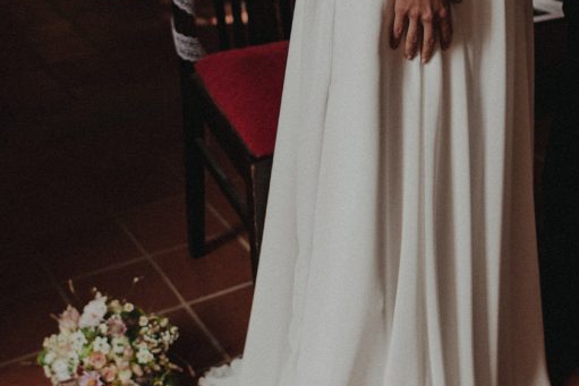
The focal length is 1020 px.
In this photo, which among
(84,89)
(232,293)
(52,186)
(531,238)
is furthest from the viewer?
(84,89)

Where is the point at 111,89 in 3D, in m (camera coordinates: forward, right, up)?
(4.02, -0.70, 0.41)

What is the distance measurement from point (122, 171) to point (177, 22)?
0.92 m

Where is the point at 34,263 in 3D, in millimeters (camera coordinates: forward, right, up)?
(2981, -736, -202)

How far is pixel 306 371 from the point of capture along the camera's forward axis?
2.13m

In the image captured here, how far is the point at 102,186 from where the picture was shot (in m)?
3.36

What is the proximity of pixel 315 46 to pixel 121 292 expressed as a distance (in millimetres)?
1209

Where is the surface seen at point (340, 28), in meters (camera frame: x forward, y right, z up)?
(1.79, 0.09, 0.29)

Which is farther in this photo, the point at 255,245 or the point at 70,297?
the point at 70,297

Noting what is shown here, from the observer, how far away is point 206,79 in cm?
248

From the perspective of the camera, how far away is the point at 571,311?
8.23 feet

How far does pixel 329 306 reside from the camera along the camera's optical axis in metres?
2.00

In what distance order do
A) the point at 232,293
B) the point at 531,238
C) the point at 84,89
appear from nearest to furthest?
the point at 531,238, the point at 232,293, the point at 84,89

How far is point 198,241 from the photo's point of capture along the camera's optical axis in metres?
2.94

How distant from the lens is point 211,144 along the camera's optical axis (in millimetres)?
3470

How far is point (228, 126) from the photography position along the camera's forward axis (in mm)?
2398

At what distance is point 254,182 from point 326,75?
1.57ft

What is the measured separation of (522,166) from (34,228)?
168 cm

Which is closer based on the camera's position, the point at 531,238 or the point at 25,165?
the point at 531,238

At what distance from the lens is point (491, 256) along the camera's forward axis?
203 cm

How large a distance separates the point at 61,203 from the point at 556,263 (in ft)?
5.15

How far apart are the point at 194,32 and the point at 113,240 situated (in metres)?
0.73

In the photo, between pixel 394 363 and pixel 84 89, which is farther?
pixel 84 89
